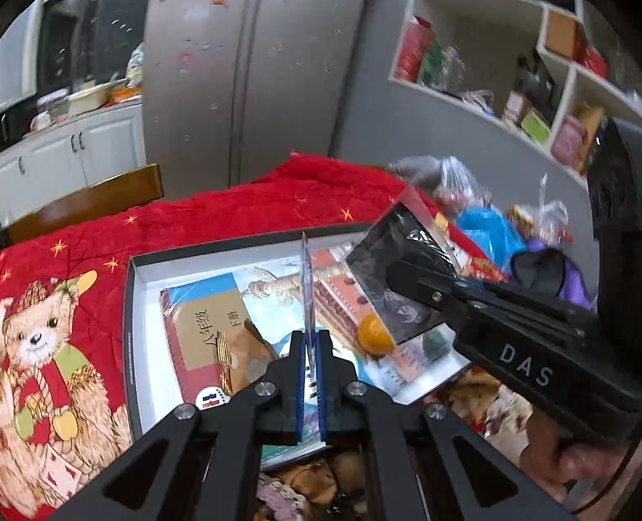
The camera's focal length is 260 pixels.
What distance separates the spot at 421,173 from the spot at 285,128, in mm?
About 732 millimetres apart.
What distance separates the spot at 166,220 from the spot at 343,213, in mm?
About 260 millimetres apart.
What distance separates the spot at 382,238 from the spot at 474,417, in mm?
About 187 millimetres apart.
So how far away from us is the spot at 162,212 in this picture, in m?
It's about 0.310 metres away.
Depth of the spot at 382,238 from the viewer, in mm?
I'd estimate 147 millimetres.
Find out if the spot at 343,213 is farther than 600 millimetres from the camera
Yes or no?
no
